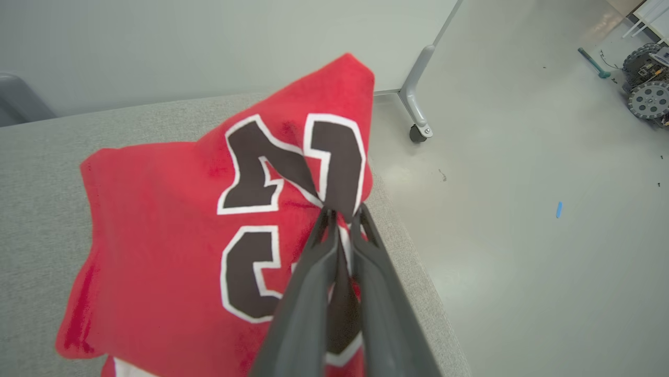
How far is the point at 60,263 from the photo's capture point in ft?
0.664

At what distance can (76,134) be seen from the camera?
26.1 centimetres

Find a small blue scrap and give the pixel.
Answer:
(559, 209)

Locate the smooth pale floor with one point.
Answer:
(523, 251)

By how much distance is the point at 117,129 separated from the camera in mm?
275

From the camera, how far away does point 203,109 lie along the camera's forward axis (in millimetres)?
318

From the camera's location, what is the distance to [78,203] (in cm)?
22.7

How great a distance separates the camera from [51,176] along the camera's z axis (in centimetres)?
23.3

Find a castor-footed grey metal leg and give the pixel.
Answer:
(412,104)

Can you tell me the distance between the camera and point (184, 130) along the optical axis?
0.966 feet

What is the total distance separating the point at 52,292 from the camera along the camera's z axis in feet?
0.627
